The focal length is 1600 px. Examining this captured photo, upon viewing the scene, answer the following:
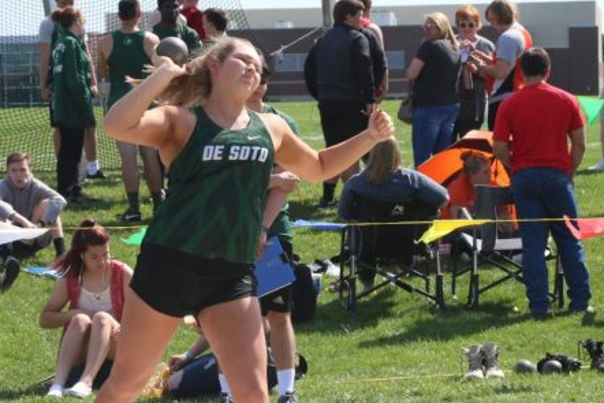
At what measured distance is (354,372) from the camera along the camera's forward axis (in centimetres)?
1061

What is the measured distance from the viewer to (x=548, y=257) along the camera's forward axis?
12.4 meters

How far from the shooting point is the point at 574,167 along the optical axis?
474 inches

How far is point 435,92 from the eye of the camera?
49.0ft

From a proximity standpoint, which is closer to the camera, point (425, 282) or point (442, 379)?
point (442, 379)

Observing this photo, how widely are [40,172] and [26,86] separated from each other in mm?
1271

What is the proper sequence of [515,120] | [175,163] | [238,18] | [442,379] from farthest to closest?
[238,18] → [515,120] → [442,379] → [175,163]

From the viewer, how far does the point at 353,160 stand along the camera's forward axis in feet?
20.6

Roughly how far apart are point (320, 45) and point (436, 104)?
1.22m

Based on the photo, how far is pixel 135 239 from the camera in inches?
463

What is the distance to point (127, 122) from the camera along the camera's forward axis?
18.6ft

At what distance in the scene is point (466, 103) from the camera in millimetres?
16035

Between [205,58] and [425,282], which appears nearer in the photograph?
[205,58]

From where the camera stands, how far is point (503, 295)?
13.1 meters

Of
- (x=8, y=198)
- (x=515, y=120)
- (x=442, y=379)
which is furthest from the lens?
(x=8, y=198)

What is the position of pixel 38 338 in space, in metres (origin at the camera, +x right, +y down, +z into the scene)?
(-2.03, 1.06, 12.40)

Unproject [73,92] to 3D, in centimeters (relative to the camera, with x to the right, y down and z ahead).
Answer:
(-226, -108, 1582)

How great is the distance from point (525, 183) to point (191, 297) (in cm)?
655

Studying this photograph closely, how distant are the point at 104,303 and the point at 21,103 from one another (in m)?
9.16

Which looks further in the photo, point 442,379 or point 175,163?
point 442,379

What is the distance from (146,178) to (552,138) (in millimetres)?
4747

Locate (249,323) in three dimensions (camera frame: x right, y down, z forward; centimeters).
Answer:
(-20, 45, 597)

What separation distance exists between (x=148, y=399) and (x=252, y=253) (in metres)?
3.82
